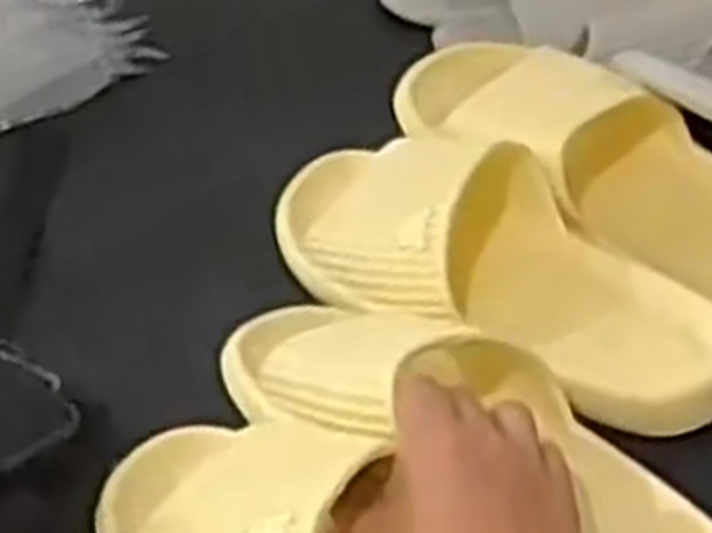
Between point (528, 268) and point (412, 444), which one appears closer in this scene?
point (412, 444)

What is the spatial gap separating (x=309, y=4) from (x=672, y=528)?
1.984 feet

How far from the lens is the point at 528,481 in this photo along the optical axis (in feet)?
1.731

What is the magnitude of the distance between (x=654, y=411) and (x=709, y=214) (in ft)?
0.511

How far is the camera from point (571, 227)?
2.382ft

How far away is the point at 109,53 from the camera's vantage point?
93.8 cm

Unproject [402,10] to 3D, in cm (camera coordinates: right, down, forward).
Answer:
(3.5, -19.5, 107.8)

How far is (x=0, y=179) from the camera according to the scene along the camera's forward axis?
32.06 inches

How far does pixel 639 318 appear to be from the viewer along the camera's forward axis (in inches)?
26.81

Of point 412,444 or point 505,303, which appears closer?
point 412,444

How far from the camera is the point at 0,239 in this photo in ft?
2.517

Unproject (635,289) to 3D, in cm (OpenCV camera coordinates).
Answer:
(13.4, 1.1, 69.3)

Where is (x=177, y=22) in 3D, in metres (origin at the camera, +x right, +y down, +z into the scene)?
(-0.130, -0.178, 1.023)

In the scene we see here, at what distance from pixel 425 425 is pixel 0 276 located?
0.308m

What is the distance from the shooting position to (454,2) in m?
1.037

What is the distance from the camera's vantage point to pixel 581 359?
0.672m

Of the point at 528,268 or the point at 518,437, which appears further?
the point at 528,268

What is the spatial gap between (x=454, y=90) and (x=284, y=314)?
0.188m

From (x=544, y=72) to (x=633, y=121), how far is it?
0.203 ft

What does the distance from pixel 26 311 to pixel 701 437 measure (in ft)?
1.118

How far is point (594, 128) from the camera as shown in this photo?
29.13 inches
